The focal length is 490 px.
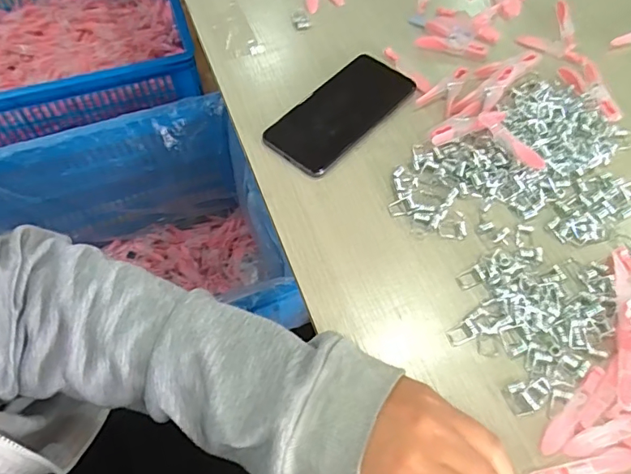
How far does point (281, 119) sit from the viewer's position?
499 millimetres

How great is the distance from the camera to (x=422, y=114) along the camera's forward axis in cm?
51.0

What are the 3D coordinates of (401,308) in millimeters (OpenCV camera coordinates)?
(69, 57, 394)

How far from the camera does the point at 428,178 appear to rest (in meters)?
0.461

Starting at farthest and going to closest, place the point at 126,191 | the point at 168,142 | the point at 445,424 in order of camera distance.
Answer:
the point at 126,191 → the point at 168,142 → the point at 445,424

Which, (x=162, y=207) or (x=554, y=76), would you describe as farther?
(x=162, y=207)

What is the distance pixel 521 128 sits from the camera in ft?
1.600

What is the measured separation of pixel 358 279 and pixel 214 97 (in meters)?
0.731

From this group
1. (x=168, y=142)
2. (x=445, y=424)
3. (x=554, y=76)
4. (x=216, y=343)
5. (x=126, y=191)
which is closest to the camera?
(x=445, y=424)

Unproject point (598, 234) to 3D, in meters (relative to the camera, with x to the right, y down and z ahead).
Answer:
(0.247, -0.002, 0.431)

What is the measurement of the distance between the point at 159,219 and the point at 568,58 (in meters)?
0.971

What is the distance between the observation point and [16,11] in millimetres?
1236

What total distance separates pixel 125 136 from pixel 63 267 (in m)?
0.718

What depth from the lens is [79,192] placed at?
109.4 centimetres

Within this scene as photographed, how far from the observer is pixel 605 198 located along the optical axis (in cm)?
45.2

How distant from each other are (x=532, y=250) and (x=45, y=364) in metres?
0.386

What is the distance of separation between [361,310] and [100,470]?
0.860 feet

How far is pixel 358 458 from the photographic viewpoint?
0.275 metres

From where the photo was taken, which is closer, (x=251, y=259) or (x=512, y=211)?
(x=512, y=211)

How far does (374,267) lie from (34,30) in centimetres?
124.6

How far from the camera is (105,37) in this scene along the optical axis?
1.235 metres

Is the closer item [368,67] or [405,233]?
[405,233]

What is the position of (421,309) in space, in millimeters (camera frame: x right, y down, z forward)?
(84, 58, 392)
